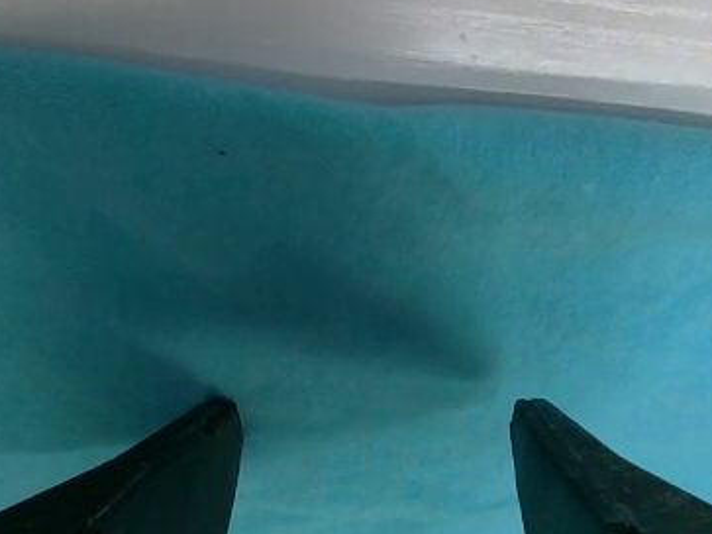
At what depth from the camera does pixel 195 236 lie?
0.404ft

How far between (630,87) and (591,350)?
57 millimetres

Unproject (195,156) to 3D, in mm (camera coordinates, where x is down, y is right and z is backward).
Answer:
(-16, -23, -115)

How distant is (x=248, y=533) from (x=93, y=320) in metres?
0.07

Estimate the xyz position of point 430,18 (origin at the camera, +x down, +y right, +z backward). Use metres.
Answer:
(-0.036, 0.011, -0.115)

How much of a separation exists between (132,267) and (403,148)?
47mm

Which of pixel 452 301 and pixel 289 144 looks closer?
pixel 289 144

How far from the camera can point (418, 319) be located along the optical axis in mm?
144

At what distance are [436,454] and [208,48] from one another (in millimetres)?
100

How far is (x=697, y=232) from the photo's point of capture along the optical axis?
0.14 meters

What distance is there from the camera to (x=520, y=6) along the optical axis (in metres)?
0.12

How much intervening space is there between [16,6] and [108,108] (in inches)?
0.64

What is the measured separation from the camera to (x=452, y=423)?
16.3cm

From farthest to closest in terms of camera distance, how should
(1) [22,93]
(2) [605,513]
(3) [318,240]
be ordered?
(3) [318,240] → (1) [22,93] → (2) [605,513]

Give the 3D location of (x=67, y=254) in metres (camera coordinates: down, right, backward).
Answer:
(-0.002, -0.044, -0.120)

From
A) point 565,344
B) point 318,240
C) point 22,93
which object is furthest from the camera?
point 565,344

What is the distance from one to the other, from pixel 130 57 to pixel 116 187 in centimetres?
1.8

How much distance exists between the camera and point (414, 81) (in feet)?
0.39

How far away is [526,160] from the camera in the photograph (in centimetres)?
12.8

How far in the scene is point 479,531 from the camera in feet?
0.62

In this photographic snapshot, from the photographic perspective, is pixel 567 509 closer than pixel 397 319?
Yes

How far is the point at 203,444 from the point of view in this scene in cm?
12.3
